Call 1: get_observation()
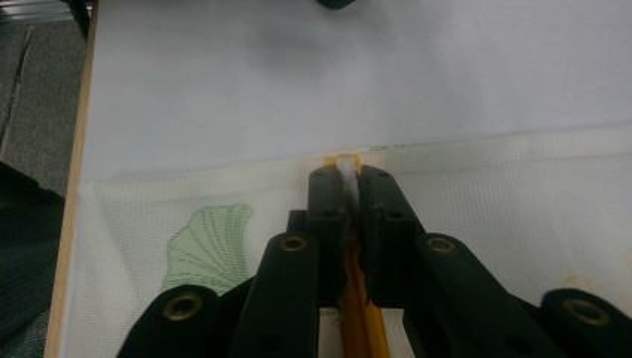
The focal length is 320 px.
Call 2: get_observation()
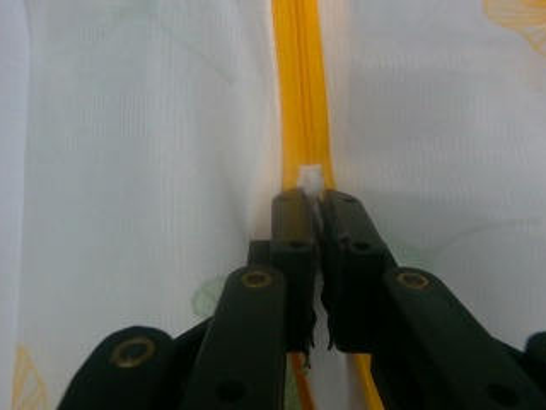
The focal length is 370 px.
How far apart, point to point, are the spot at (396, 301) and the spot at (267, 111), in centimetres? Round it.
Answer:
about 7 cm
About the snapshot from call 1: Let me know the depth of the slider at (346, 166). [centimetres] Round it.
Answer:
about 11 cm
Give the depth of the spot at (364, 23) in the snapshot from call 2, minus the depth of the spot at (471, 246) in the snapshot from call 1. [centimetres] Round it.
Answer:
3 cm
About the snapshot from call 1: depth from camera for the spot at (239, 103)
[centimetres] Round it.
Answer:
about 13 cm
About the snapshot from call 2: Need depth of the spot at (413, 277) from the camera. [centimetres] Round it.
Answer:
about 7 cm
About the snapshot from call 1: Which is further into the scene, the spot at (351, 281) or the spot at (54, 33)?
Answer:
the spot at (54, 33)
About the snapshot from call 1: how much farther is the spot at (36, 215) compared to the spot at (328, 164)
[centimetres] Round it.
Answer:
about 13 cm
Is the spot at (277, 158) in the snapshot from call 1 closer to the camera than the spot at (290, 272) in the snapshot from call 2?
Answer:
no
